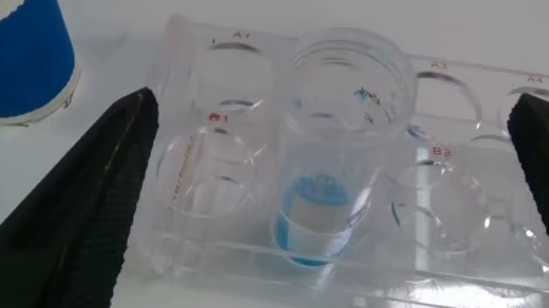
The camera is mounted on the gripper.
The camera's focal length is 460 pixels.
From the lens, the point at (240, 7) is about 26.4 centimeters away.
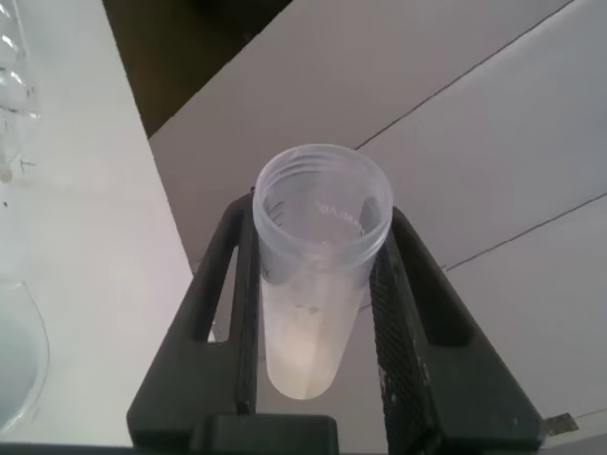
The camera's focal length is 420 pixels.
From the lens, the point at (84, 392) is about 28.1 centimeters away.
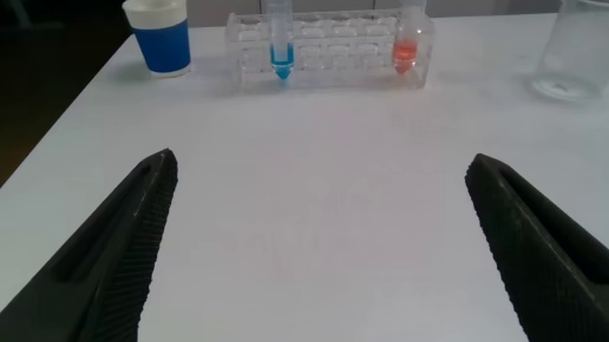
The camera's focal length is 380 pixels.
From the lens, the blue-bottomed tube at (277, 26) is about 43.1 centimeters away.
